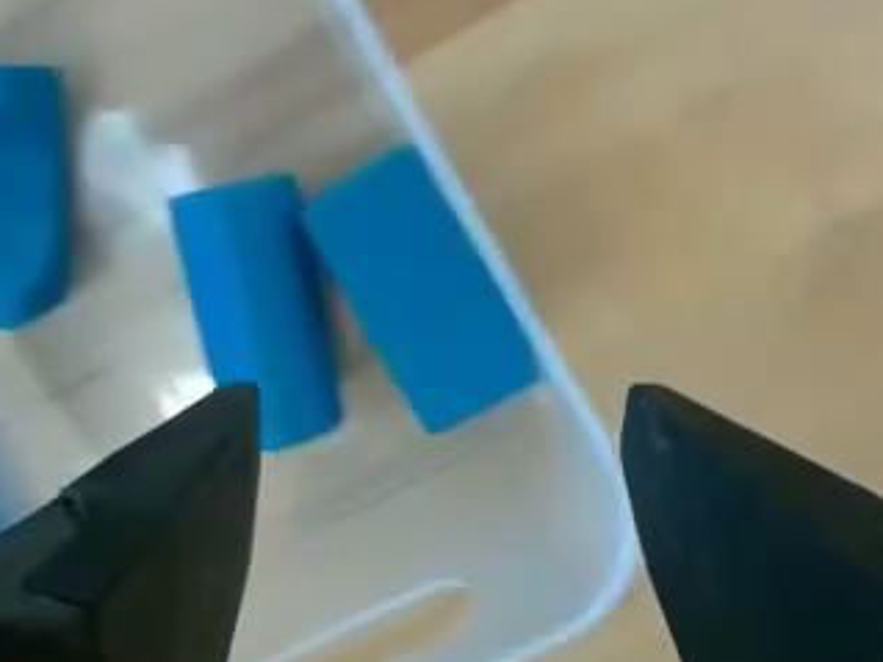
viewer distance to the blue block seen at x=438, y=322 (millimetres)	203
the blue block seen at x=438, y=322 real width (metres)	0.03
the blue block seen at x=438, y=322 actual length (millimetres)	61
